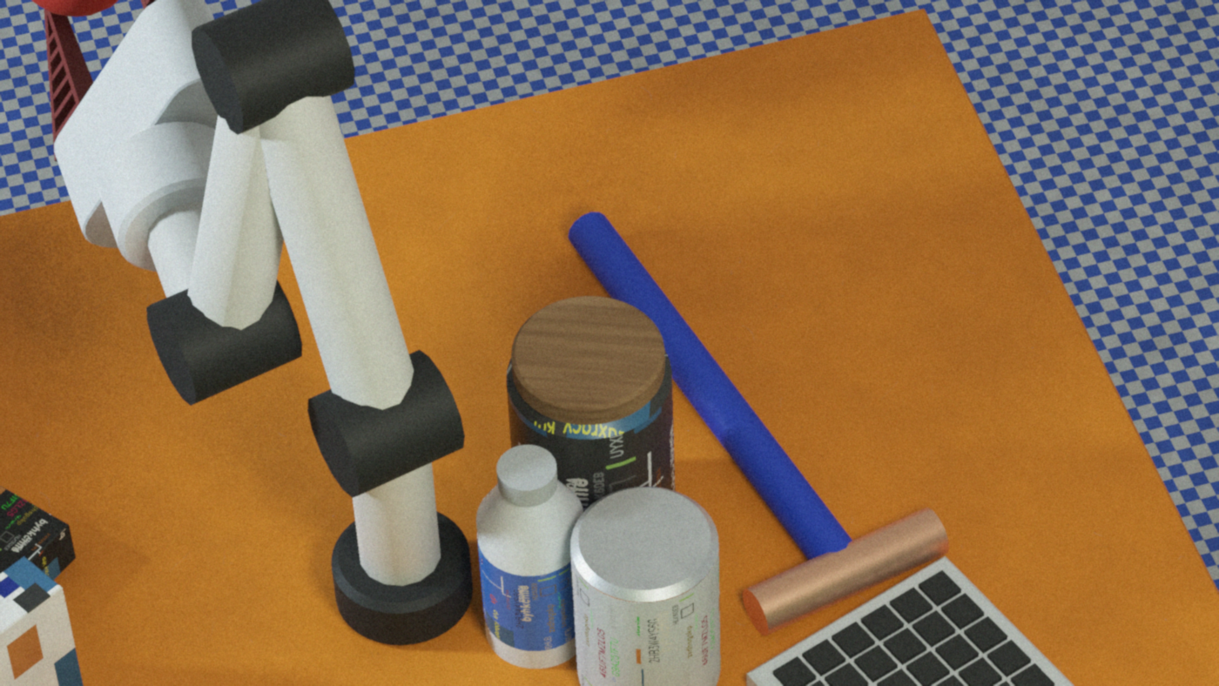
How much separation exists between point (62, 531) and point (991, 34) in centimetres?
153.4

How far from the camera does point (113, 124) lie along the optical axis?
2055mm

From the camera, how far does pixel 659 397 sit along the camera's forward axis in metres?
2.006

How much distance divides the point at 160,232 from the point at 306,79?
0.556 feet

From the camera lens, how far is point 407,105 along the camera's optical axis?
11.139 ft

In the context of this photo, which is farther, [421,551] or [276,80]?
[421,551]

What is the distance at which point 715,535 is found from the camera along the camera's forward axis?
6.446ft

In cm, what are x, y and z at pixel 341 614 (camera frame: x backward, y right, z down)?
(-206.6, -14.0, 14.2)

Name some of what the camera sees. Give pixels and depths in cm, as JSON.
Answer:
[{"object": "jar", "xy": [594, 395], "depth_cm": 198.4}, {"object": "hammer", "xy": [762, 459], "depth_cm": 210.5}]

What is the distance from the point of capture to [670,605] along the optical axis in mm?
1946

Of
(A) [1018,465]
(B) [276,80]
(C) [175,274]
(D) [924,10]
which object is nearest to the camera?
(B) [276,80]

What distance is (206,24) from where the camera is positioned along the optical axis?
73.92 inches

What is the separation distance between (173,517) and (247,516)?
4.0 cm

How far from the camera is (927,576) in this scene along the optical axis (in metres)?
2.062

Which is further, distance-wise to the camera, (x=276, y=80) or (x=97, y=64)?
(x=97, y=64)

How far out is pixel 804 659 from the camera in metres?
2.029

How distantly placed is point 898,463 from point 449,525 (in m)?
0.251

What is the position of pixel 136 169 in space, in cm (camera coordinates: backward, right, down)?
(-201.1, -24.2, -8.9)
